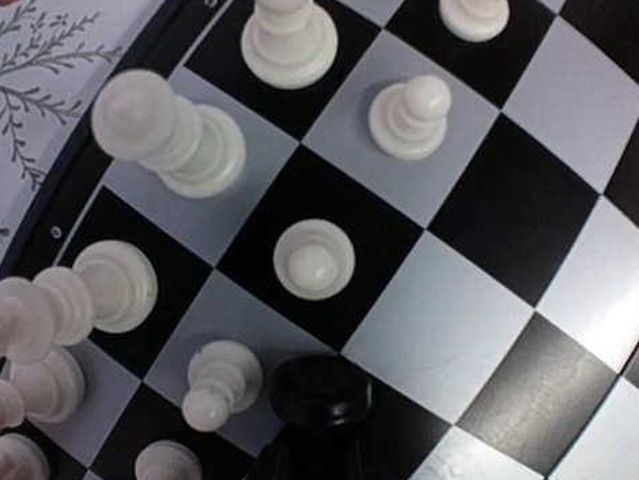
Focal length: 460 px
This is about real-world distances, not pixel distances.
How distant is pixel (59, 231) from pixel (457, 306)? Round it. 4 in
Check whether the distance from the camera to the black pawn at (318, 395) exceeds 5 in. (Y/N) N
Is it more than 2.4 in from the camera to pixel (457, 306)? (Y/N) Y
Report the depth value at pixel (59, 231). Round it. 4 in
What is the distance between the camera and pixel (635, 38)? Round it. 4 in
